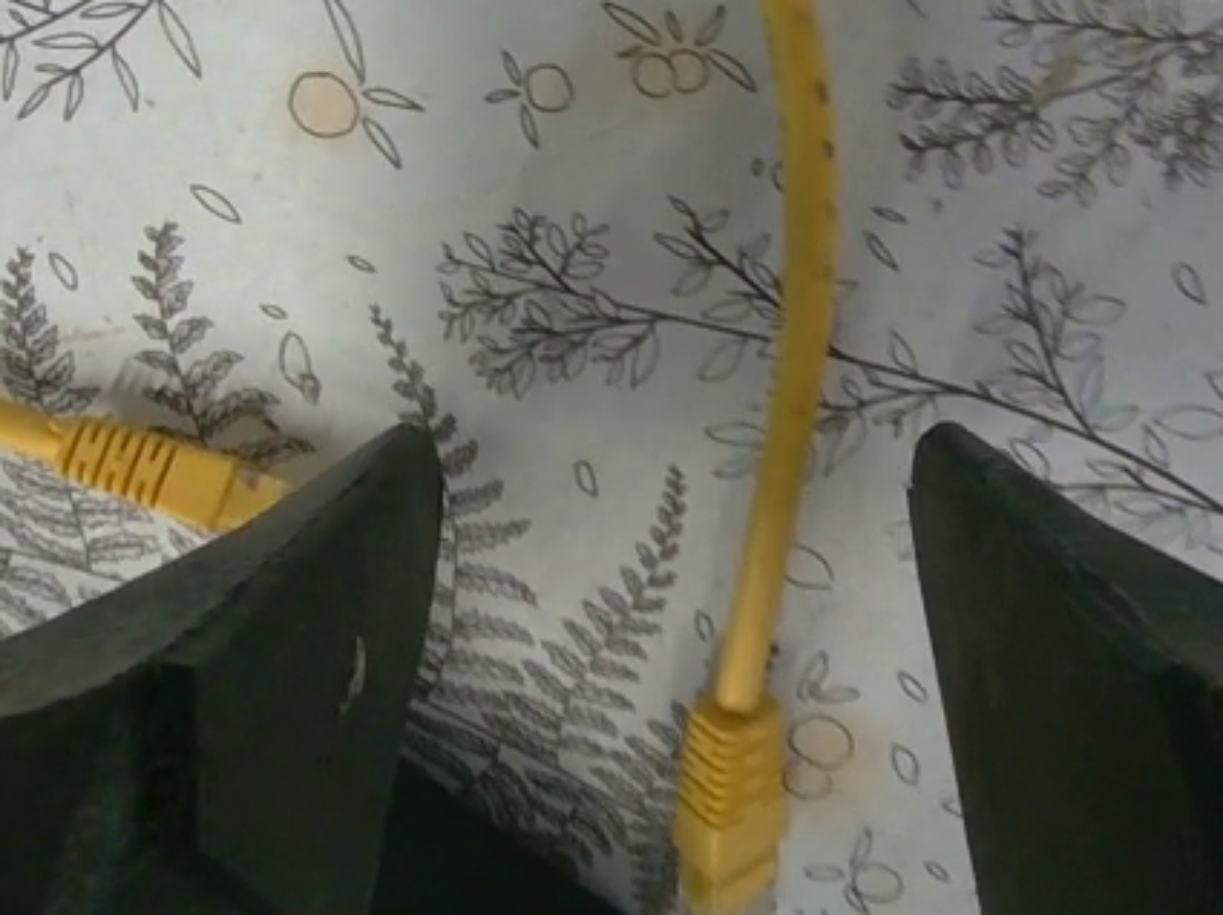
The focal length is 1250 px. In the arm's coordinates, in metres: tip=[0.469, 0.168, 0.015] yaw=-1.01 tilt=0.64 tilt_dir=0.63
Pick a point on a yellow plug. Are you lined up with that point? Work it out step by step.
Yellow plug: at (732, 789)
Going straight down, the gripper lands at: (678, 424)
Gap right in the image ≈ 0.007 m
Gap up in the image ≈ -0.048 m
Image right, in the arm's axes = (cos(yaw), sin(yaw)) = (cos(-1.01), sin(-1.01)) = (0.532, -0.847)
Image up, in the arm's axes = (-sin(yaw), cos(yaw)) = (0.847, 0.532)
Move = gap right × image right + gap up × image up = 0.007 × (0.532, -0.847) + (-0.048) × (0.847, 0.532) = (-0.037, -0.031) m
Target = tip + move = (0.469, 0.168) + (-0.037, -0.031) = (0.432, 0.137) m
Distance to move = √((-0.037)² + (-0.031)²) = 0.048 m
Lined up (within 0.02 m)? 0.048 ≥ 0.02, so no
